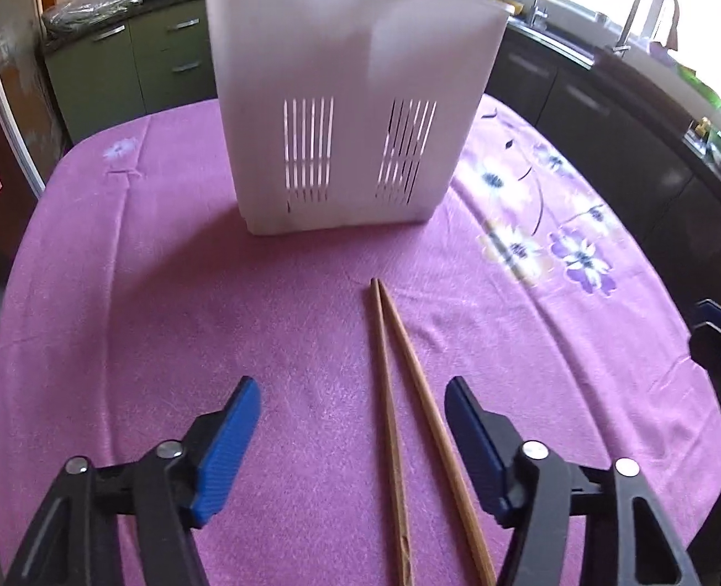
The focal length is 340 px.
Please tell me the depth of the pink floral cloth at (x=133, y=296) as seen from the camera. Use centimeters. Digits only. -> 18.0
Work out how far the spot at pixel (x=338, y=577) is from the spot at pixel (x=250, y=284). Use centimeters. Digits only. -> 16.7
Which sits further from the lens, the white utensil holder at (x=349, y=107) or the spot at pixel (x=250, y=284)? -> spot at pixel (x=250, y=284)
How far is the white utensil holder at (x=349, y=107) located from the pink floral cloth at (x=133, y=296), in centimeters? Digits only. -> 16.8
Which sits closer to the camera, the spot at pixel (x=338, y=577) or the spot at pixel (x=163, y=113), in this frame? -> spot at pixel (x=338, y=577)
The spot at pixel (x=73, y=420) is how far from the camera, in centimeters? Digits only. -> 13.1
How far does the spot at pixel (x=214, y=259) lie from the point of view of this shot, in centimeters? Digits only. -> 20.2
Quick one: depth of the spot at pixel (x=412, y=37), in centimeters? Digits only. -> 12.0
